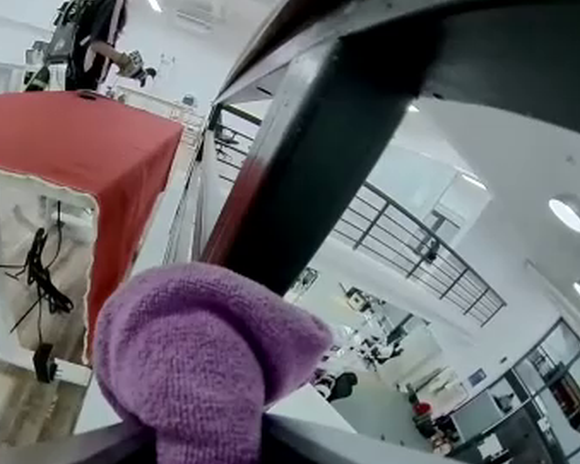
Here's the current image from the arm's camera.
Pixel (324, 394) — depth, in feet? about 12.3 ft
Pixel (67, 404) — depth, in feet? about 1.5 ft
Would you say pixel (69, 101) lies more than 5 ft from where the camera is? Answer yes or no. no
